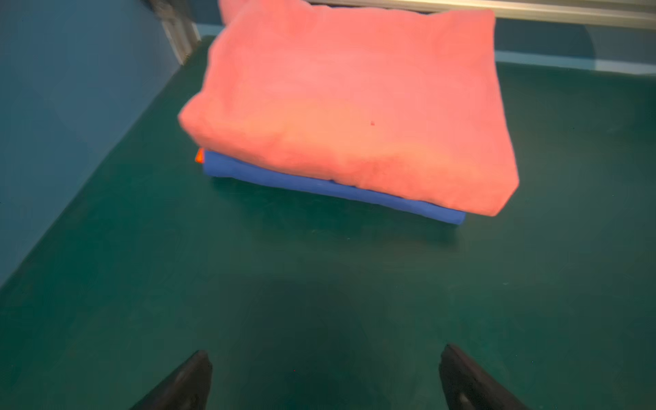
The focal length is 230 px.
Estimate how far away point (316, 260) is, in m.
0.188
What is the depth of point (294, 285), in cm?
17.8
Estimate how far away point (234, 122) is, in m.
0.154
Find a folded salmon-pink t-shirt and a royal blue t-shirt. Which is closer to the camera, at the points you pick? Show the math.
Folded salmon-pink t-shirt: pixel (347, 106), depth: about 16.1 cm
Royal blue t-shirt: pixel (319, 186), depth: about 19.6 cm
Compare the depths: 16.1 < 19.6
Closer: folded salmon-pink t-shirt
